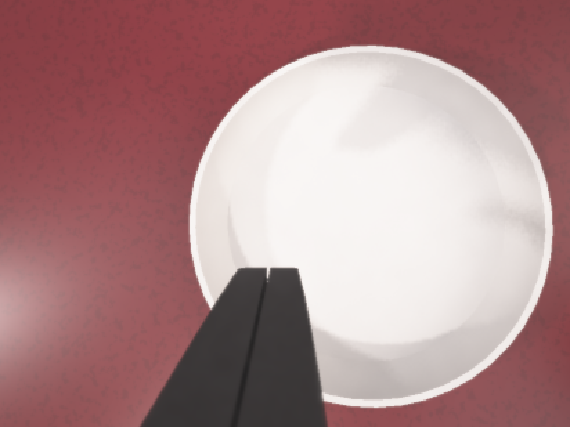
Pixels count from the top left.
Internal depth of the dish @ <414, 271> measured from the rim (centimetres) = 1.9
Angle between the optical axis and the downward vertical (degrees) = 9
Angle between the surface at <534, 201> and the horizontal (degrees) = 82
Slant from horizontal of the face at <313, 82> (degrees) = 63
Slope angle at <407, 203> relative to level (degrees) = 0
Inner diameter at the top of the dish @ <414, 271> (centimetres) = 12.5
